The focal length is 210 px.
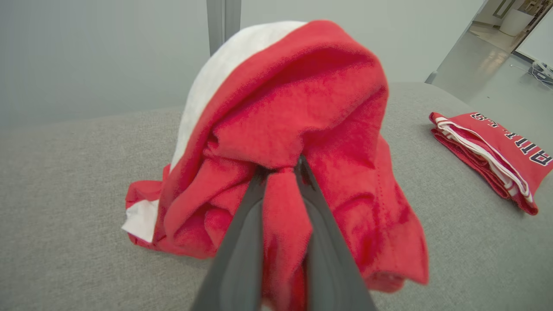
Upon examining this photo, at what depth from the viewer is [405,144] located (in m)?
0.341

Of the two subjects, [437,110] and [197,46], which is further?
[197,46]

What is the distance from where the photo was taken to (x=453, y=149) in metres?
0.348

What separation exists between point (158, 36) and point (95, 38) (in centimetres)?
12.1

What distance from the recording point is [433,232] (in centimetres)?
23.5

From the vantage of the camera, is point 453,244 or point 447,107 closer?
point 453,244

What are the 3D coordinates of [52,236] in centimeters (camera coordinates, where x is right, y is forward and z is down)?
(-18.7, 16.4, 7.2)

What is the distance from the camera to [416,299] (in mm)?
186

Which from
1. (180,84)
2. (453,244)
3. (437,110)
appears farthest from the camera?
(180,84)

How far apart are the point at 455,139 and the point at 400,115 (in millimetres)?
104

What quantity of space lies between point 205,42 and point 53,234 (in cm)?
48.5

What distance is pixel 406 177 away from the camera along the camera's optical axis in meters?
0.285

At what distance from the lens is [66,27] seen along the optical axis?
383 mm

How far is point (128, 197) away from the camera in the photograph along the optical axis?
19.2cm

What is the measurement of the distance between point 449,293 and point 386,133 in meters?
0.230

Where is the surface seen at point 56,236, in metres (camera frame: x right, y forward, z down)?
(-0.183, 0.165, 0.072)

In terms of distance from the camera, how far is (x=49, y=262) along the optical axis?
5.95 inches

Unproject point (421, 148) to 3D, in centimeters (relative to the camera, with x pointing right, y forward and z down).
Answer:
(23.9, 34.2, -0.1)

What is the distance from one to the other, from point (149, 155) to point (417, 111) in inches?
19.41

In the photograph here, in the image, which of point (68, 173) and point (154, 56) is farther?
point (154, 56)

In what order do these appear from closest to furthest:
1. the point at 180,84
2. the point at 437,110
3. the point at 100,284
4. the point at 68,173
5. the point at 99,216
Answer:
the point at 100,284, the point at 99,216, the point at 68,173, the point at 437,110, the point at 180,84

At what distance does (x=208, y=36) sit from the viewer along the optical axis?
0.508m

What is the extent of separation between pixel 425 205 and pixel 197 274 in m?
0.269
